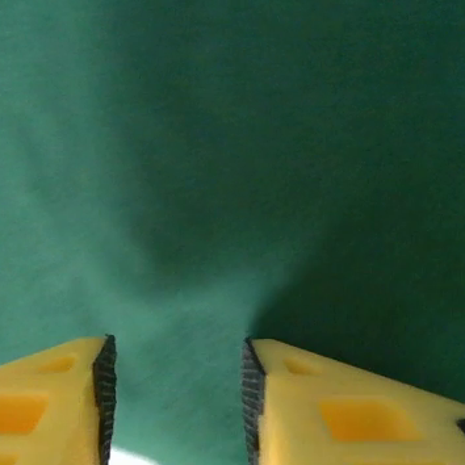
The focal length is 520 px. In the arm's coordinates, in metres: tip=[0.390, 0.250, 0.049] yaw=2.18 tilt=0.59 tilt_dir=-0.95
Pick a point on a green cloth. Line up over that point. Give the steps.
Green cloth: pixel (181, 109)
Where the gripper would land: (230, 305)
Error right in the picture ≈ -0.013 m
Error up in the picture ≈ 0.041 m
Picture right, in the arm's axes = (cos(yaw), sin(yaw)) = (cos(2.18), sin(2.18)) = (-0.572, 0.820)
Picture up, in the arm's axes = (-sin(yaw), cos(yaw)) = (-0.820, -0.572)
Move = error right × picture right + error up × picture up = -0.013 × (-0.572, 0.820) + 0.041 × (-0.820, -0.572) = (-0.026, -0.034) m
Goal = tip + move = (0.390, 0.250) + (-0.026, -0.034) = (0.364, 0.216) m
Length of the move = √((-0.026)² + (-0.034)²) = 0.043 m
Lined up before the move (within 0.02 m)? 0.043 ≥ 0.02, so no
